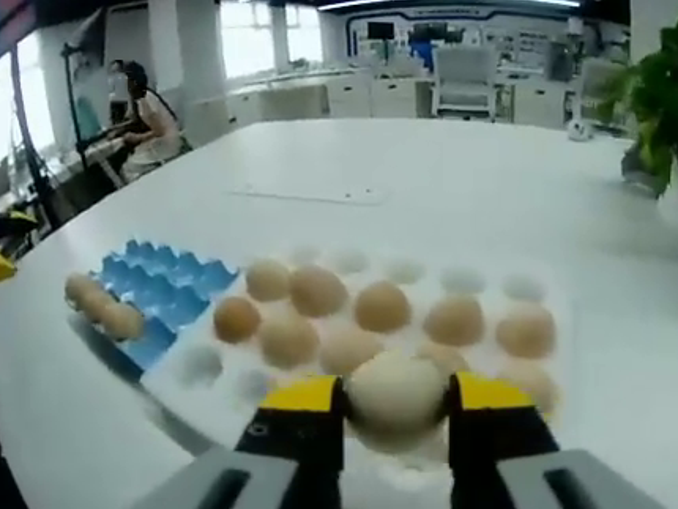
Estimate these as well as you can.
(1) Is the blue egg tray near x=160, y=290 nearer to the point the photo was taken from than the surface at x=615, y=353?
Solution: nope
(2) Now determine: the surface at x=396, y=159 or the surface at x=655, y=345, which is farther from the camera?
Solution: The surface at x=396, y=159 is the farther one.
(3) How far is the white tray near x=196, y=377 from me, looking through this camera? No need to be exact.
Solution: Depth: 21 centimetres.
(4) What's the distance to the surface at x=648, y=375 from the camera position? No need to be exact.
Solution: I'd estimate 16 centimetres.
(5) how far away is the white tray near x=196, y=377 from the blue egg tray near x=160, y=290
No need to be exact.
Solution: About 14 centimetres apart.
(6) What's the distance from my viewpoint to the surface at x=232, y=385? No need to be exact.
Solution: It's 21 centimetres away.
